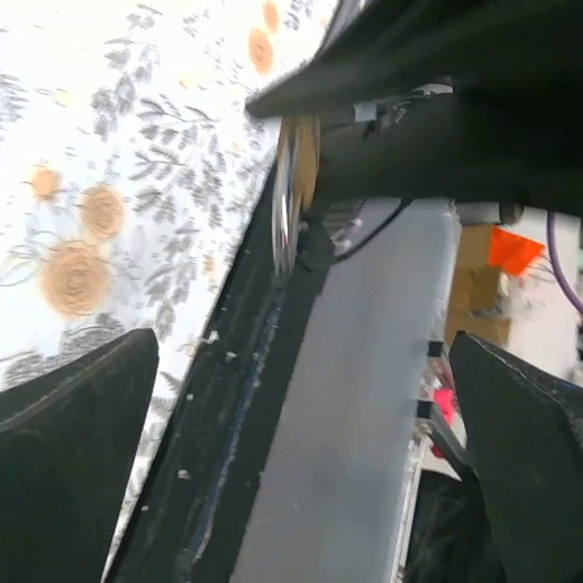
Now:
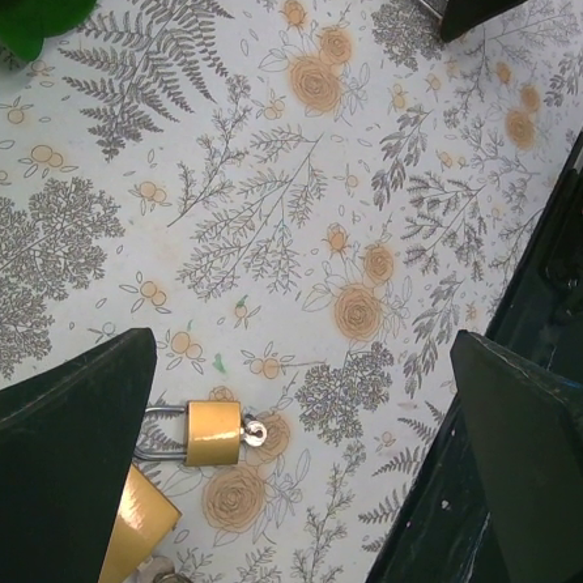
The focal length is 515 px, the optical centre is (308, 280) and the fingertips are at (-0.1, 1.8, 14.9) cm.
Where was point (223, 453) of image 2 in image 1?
out of view
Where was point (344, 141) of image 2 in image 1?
[49, 37]
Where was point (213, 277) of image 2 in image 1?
out of view
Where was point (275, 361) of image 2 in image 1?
out of view
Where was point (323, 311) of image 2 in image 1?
[27, 283]
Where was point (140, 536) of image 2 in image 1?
out of view
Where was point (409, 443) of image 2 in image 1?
[145, 423]
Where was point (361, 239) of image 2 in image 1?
[78, 181]
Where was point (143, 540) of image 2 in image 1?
out of view
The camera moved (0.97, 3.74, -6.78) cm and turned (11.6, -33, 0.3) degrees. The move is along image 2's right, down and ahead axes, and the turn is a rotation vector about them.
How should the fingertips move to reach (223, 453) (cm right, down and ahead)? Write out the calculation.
Same point in image 1: out of view, so can't triangulate
Estimated depth ≈ 29.6 cm
Right of the camera = (x - centre x) × depth / focal length = (223 - 308) × 29.6 / 515 = -4.9 cm
Down from the camera = (y - centre y) × depth / focal length = (453 - 280) × 29.6 / 515 = 9.9 cm
Offset = (right, down, depth) - fingertips = (-4.9, 9.9, 29.6) - (-0.1, 1.8, 14.9) = (-4.8, 8.1, 14.7) cm
Between the fingers? no
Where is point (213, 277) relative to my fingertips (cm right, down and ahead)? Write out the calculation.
Same point in image 1: out of view, so can't triangulate
Estimated depth ≈ 32.1 cm
Right of the camera = (x - centre x) × depth / focal length = (213 - 308) × 32.1 / 515 = -5.9 cm
Down from the camera = (y - centre y) × depth / focal length = (277 - 280) × 32.1 / 515 = -0.2 cm
Offset = (right, down, depth) - fingertips = (-5.9, -0.2, 32.1) - (-0.1, 1.8, 14.9) = (-5.8, -2.0, 17.2) cm
Between the fingers? no
